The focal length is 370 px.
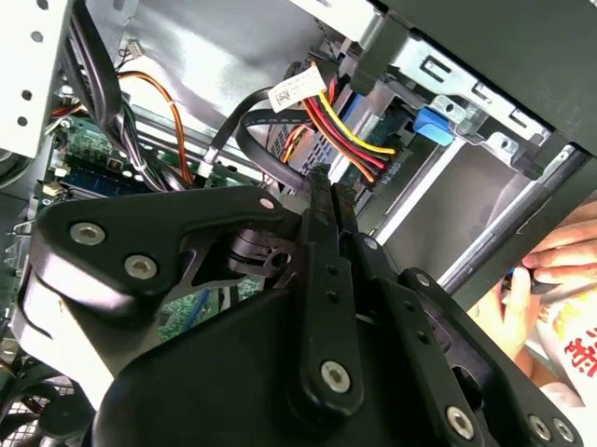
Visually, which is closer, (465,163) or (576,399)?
(465,163)

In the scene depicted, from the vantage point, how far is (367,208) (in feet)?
0.592

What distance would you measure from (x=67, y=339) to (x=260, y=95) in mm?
213

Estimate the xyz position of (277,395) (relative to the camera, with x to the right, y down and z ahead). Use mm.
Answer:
(-3, 30, 64)

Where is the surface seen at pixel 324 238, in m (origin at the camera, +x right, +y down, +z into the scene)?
(0.008, 0.005, 0.113)

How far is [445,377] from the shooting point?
0.240 feet

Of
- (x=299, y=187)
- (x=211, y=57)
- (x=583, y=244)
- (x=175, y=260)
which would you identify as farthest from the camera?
(x=583, y=244)

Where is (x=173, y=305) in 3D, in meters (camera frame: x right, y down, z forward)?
(-0.128, 0.088, 0.386)

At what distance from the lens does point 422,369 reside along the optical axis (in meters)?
0.072

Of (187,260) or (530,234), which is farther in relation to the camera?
(530,234)

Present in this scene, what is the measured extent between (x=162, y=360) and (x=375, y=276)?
0.210ft

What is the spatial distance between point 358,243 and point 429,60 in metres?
0.069

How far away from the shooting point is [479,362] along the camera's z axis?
95 mm

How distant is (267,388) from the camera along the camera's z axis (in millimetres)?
64

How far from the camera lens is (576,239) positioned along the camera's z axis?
36.4 cm

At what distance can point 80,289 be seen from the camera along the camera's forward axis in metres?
0.065

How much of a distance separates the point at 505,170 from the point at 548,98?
0.065 metres

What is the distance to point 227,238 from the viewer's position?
0.346 feet

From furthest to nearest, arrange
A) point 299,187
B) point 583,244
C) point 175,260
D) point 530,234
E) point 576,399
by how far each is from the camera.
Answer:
point 576,399 → point 583,244 → point 530,234 → point 299,187 → point 175,260

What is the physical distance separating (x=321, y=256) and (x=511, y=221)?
0.423ft

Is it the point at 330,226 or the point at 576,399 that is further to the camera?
the point at 576,399

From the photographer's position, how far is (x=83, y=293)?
66 mm

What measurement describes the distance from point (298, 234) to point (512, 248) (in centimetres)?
12.5
